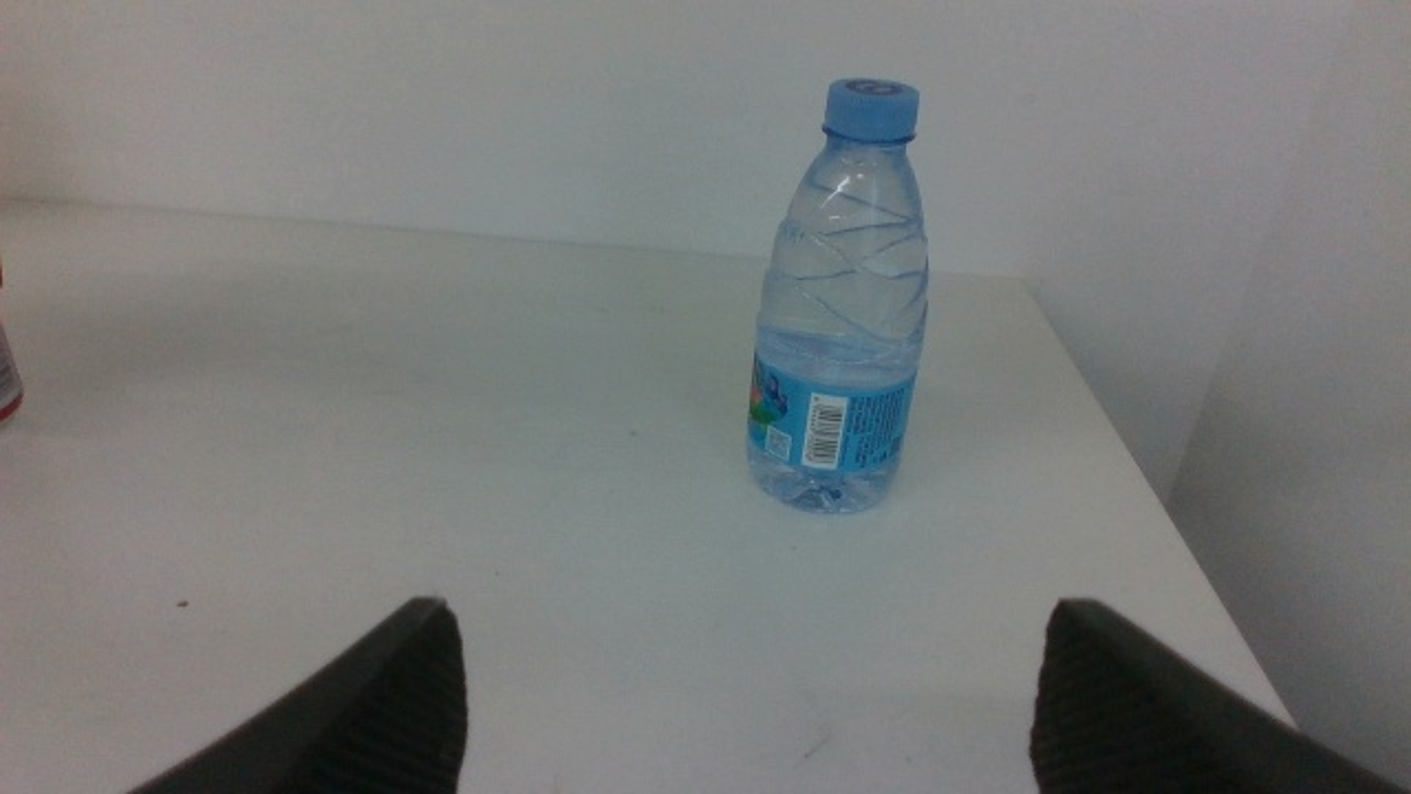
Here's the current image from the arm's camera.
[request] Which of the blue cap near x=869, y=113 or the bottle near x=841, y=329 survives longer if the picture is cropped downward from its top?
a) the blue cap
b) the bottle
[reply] b
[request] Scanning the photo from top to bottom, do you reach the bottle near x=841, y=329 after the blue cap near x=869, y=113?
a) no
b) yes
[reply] b
